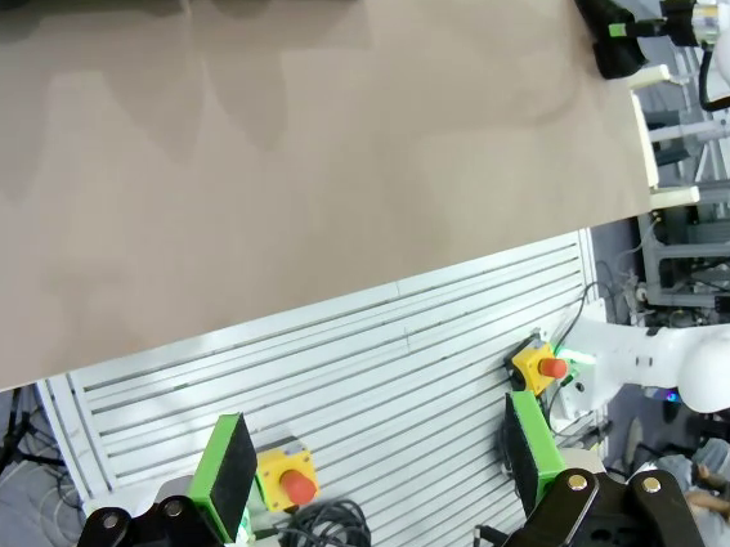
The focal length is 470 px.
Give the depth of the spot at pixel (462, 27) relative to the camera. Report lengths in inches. Approximately 23.8 inches.
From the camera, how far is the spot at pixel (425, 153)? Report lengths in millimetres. Its depth is about 570 millimetres.
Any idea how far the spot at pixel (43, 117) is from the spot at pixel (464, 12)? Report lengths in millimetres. 570 millimetres or so.
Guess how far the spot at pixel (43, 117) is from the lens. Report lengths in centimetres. Somewhere near 35.3 centimetres.
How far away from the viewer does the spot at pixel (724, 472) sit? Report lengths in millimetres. About 1945 millimetres.
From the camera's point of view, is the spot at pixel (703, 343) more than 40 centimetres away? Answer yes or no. yes
